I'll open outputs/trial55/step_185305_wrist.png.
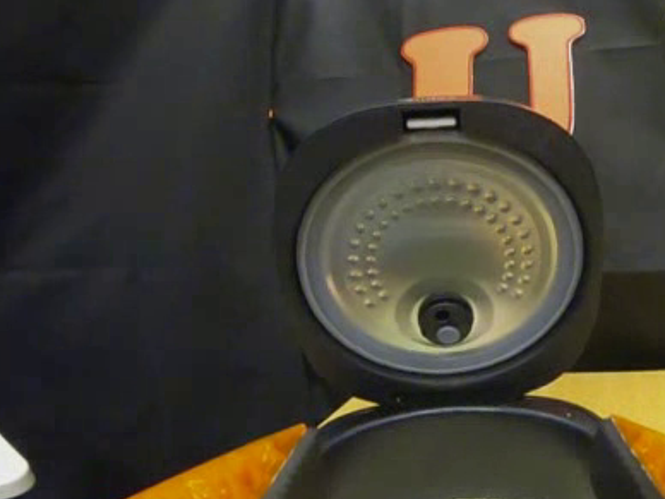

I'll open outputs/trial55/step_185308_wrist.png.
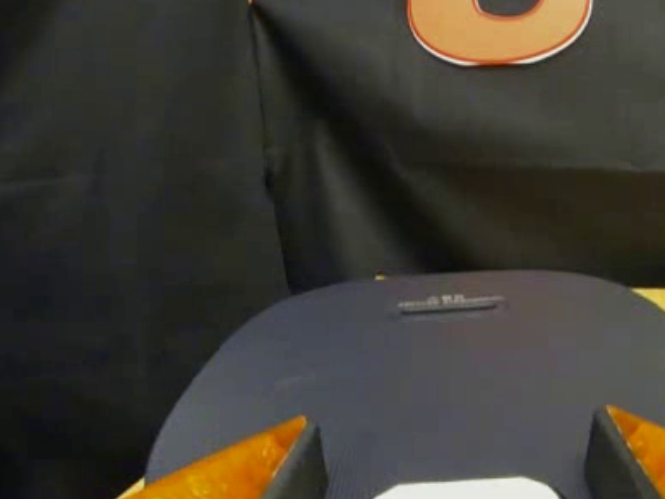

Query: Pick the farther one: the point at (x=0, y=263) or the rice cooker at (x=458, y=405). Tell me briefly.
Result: The point at (x=0, y=263).
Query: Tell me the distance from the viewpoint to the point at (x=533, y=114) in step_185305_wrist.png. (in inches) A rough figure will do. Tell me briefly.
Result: Approximately 11 inches.
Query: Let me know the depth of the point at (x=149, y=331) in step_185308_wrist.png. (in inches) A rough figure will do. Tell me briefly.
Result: Around 35 inches.
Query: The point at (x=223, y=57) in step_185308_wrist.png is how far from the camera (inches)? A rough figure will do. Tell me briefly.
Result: Roughly 33 inches from the viewpoint.
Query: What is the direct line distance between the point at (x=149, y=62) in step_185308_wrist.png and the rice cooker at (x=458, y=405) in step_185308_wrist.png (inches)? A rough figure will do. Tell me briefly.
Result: 31 inches or so.
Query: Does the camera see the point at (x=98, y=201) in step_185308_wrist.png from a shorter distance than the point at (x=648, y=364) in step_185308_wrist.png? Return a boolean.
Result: false
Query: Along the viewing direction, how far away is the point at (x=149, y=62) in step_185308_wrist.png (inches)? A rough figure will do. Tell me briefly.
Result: Around 31 inches.
